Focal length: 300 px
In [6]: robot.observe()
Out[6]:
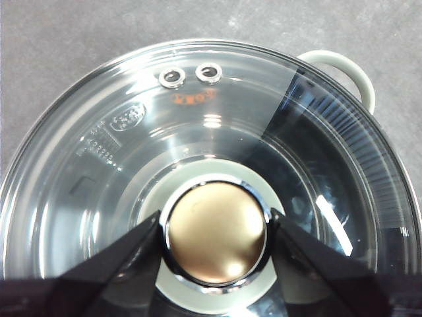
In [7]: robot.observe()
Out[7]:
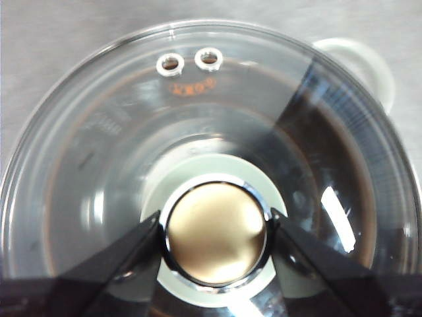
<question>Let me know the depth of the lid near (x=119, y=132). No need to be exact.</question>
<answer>It's 18 centimeters away.</answer>
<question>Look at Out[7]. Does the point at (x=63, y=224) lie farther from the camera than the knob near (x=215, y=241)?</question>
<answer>yes</answer>
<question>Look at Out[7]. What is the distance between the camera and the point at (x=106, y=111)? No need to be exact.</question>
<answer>Around 17 centimeters.</answer>
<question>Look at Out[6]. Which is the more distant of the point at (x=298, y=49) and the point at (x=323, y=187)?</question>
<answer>The more distant is the point at (x=298, y=49).</answer>
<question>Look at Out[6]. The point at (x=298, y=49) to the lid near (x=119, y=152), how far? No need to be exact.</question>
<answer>Approximately 26 centimeters.</answer>
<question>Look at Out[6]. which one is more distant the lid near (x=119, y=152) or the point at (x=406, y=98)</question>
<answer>the point at (x=406, y=98)</answer>
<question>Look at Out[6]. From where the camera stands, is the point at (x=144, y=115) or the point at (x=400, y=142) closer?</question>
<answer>The closer one is the point at (x=144, y=115).</answer>
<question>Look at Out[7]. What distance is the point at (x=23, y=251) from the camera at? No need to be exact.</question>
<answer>15 centimeters or so.</answer>
